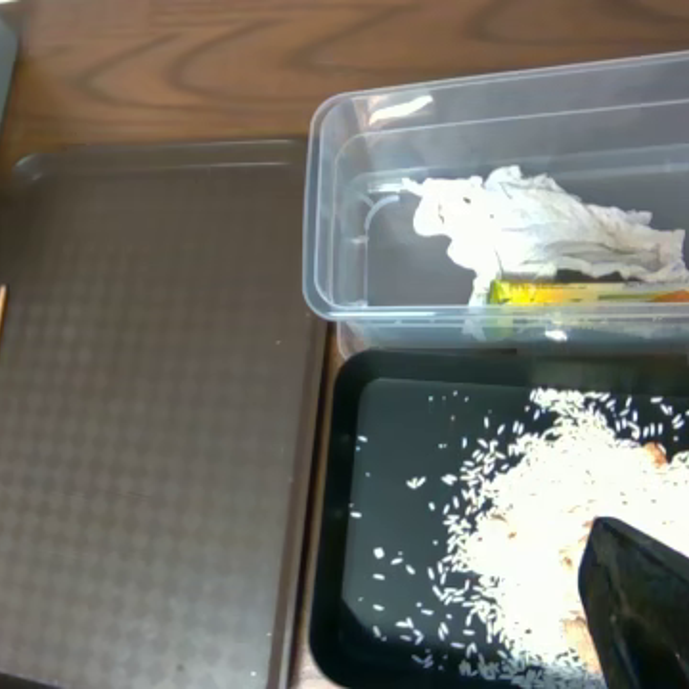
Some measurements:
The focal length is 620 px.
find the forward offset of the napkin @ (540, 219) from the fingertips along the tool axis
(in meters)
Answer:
0.301 m
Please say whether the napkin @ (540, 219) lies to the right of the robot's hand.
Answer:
Yes
